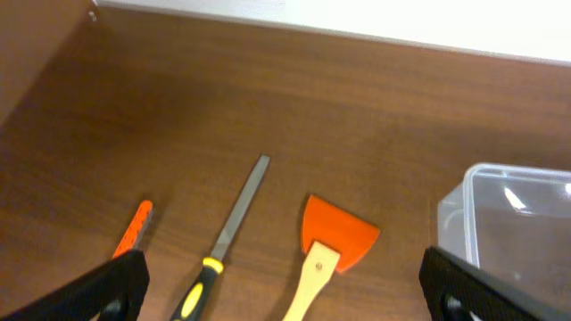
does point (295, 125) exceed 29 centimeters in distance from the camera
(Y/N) Y.
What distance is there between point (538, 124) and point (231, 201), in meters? In the real scene, point (538, 124) and point (231, 201) are separated by 0.455 meters, point to point.
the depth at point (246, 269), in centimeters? Relative to the camera, point (246, 269) sits at a depth of 35.3 centimeters.
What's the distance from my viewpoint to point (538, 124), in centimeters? Point (538, 124) appears at a camera distance of 41.7 centimeters.
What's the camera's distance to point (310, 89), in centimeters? In camera coordinates, point (310, 89) has a depth of 46.4 centimeters.
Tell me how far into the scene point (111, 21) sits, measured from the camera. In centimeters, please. From the lens, point (111, 21) is about 56.1 centimeters away.
